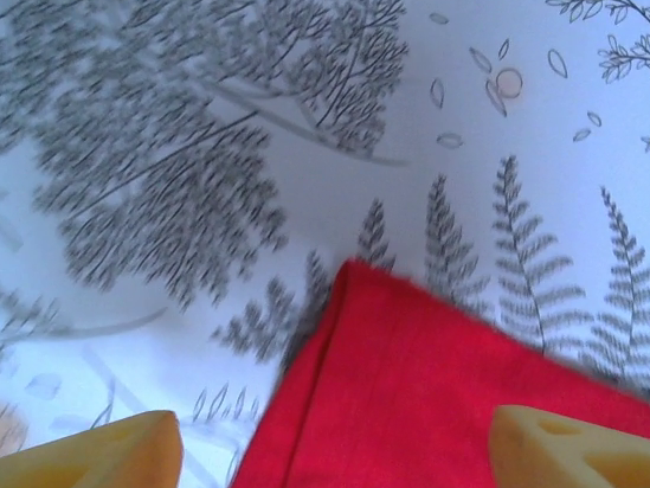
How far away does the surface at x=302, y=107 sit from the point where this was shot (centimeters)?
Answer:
11.6 centimeters.
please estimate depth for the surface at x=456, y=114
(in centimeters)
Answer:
12.0 centimeters.
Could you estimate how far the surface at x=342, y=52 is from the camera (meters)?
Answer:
0.116 meters.
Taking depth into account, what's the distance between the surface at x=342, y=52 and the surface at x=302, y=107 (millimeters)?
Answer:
17 millimeters.
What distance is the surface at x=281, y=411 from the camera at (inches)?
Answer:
4.7 inches.
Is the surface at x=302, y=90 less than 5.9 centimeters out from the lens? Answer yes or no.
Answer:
No.
